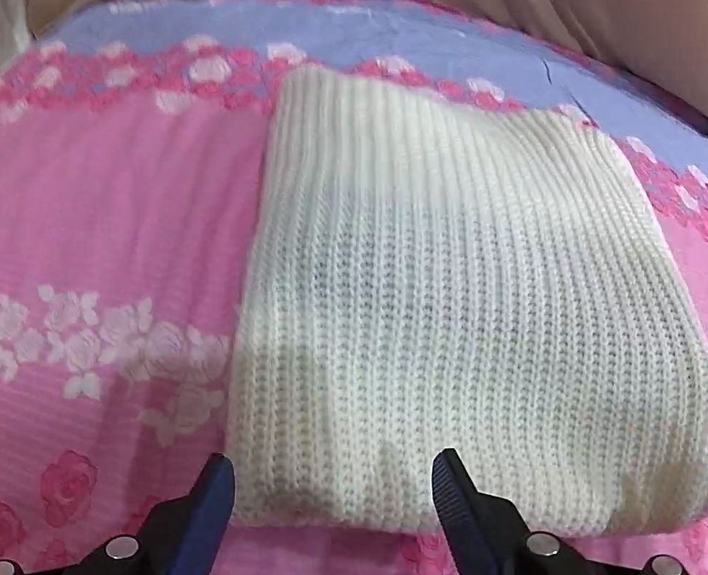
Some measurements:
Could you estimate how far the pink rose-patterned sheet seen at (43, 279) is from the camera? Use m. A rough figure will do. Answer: 0.23 m.
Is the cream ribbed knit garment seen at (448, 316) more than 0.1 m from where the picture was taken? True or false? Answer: True.
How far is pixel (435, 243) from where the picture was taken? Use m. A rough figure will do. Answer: 0.20 m.
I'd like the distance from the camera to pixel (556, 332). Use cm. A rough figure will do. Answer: 18 cm.
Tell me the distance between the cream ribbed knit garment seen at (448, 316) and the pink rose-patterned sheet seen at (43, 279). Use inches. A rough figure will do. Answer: 9 in.
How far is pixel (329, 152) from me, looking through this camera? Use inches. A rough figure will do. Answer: 8 in.
